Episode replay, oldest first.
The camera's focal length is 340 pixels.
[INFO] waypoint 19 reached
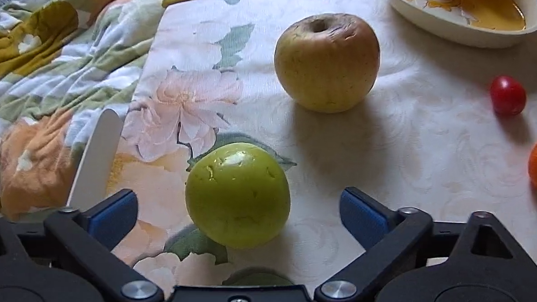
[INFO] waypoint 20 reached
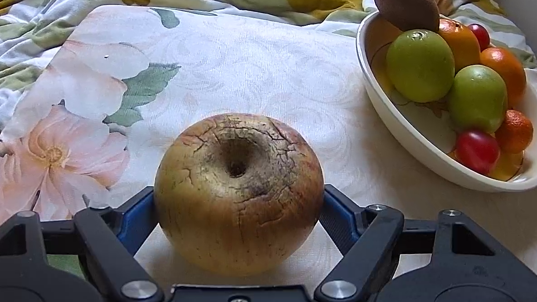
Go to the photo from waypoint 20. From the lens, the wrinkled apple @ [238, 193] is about 0.12 metres away.
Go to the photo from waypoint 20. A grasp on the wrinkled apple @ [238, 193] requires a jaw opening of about 0.07 metres.
